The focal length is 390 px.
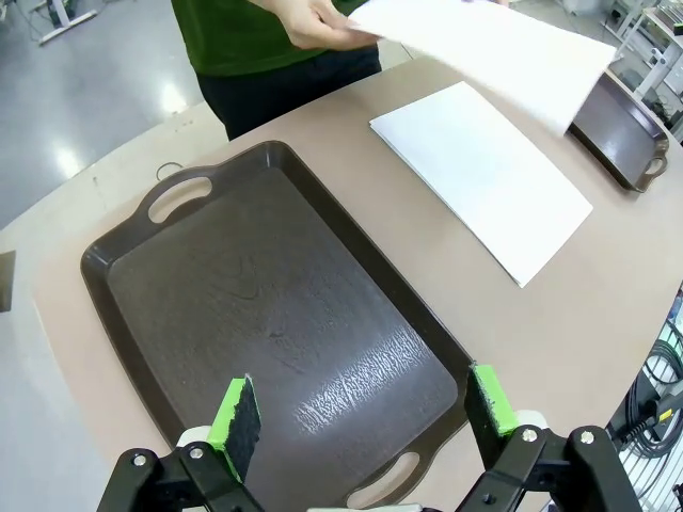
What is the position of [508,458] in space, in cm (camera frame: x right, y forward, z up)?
(4.6, 8.8, -5.4)

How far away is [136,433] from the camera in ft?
1.088

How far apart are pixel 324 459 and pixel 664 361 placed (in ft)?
2.335

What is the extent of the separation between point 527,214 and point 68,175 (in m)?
1.847

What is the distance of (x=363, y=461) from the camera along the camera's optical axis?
340mm

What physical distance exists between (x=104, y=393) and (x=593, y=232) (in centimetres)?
67.1

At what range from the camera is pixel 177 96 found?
5.553 ft

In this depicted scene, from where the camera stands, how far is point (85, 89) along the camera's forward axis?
1.698 metres

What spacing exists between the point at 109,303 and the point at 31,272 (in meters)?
1.383

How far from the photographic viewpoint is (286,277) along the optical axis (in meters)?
0.410

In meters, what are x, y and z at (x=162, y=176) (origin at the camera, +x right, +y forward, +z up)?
(-0.752, 1.494, 0.353)

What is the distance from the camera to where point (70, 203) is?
140.7 cm

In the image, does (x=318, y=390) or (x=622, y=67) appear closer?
(x=318, y=390)

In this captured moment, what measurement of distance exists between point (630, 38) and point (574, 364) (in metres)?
4.022

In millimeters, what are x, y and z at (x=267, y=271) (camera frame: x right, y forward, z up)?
(-78, 411, -13)

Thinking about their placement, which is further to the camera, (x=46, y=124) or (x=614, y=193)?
(x=46, y=124)

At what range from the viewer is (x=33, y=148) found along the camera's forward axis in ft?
4.969

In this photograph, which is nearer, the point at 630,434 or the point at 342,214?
the point at 342,214

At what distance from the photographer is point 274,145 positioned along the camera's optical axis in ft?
1.490

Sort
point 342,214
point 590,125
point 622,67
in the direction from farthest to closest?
point 622,67 > point 590,125 > point 342,214

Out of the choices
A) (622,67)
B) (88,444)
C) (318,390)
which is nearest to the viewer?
(318,390)

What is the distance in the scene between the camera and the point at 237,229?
1.401 feet

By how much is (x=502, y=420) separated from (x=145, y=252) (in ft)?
1.339
